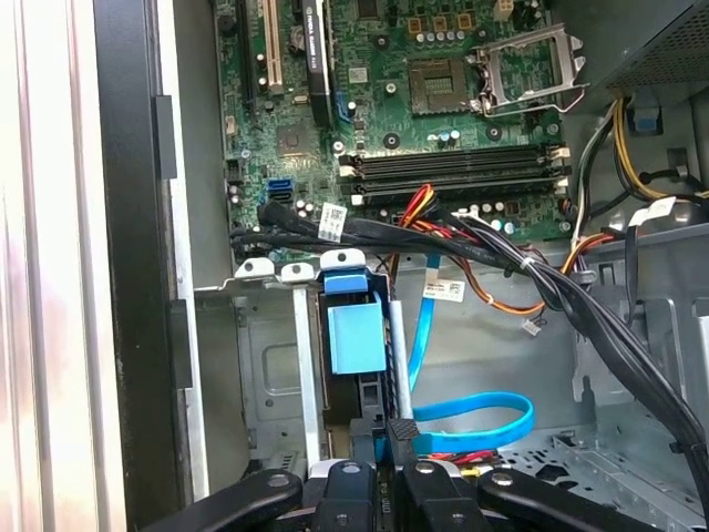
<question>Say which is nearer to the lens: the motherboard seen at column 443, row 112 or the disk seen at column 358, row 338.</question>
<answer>the disk</answer>
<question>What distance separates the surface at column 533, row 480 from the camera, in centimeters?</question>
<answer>10.7 cm</answer>
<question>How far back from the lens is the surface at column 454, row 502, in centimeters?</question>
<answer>9.3 cm</answer>
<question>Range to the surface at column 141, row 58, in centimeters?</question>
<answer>15.6 cm</answer>
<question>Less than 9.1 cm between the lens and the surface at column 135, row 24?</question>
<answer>no</answer>
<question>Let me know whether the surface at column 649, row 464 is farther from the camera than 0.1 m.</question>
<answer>yes</answer>
